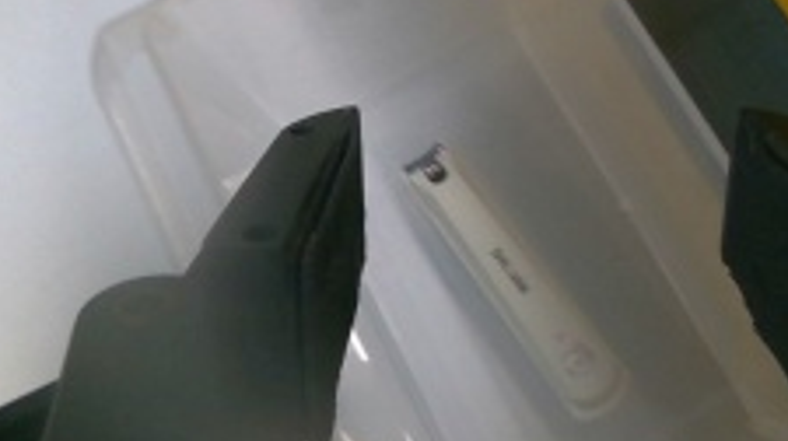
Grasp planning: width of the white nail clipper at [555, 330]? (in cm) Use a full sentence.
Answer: The white nail clipper at [555, 330] measures 1.2 cm across.
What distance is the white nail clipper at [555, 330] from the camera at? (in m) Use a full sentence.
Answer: Along the camera's viewing axis, the white nail clipper at [555, 330] is 0.167 m out.
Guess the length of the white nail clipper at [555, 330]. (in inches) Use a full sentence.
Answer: Taking its longest dimension, the white nail clipper at [555, 330] measures about 2.7 in.
